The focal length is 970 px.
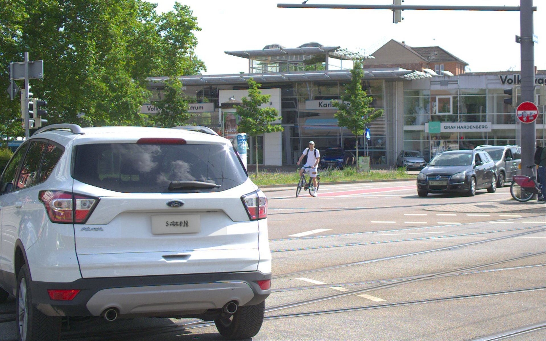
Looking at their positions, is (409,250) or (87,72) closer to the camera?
(409,250)

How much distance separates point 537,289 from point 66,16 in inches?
1784

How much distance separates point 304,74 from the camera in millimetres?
74894

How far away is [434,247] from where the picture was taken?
1481cm

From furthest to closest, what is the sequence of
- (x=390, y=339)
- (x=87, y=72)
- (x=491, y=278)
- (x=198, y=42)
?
1. (x=198, y=42)
2. (x=87, y=72)
3. (x=491, y=278)
4. (x=390, y=339)

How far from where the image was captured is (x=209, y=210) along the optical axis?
21.0ft

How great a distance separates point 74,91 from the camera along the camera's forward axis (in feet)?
168

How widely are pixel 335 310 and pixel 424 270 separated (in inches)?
123

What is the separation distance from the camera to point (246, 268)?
6.48m

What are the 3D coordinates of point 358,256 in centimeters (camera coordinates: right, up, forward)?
(122, -124, 1358)

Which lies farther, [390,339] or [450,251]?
[450,251]

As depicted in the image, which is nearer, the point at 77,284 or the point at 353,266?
the point at 77,284

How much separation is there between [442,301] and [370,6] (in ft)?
68.7

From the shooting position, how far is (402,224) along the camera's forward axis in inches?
749

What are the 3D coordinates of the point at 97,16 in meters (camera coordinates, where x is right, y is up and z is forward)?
(-8.86, 7.62, 49.69)

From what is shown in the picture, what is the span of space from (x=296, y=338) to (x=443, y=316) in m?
1.58

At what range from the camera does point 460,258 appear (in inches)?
526

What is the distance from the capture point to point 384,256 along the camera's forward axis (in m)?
13.6

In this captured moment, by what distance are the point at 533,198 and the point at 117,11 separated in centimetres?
3117

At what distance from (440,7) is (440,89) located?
49301 mm

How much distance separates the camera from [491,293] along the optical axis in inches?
401

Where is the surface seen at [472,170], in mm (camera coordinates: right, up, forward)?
(6133, -95, 29729)

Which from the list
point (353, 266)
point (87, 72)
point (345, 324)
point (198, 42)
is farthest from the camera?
point (198, 42)
